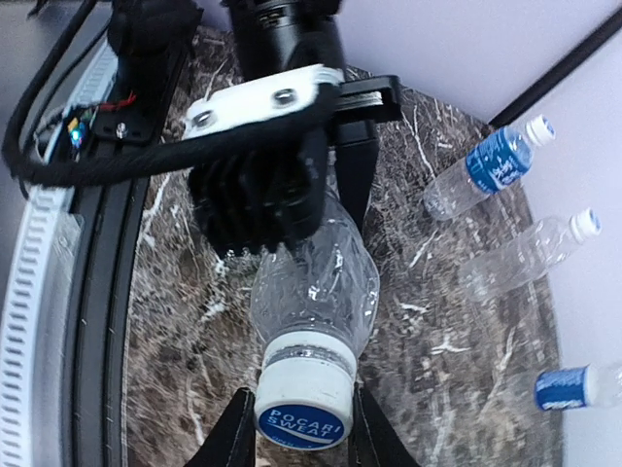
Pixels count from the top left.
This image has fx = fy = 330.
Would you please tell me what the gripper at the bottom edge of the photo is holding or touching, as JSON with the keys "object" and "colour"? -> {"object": "bottle cap", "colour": "white and blue"}
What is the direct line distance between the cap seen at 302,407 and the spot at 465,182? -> About 388 mm
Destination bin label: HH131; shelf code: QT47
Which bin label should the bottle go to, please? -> The bottle should go to the bin labelled HH131.
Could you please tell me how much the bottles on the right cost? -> I'm sorry, but I can't tell their price from the photo.
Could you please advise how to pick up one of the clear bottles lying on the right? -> Grip it gently around the middle, please.
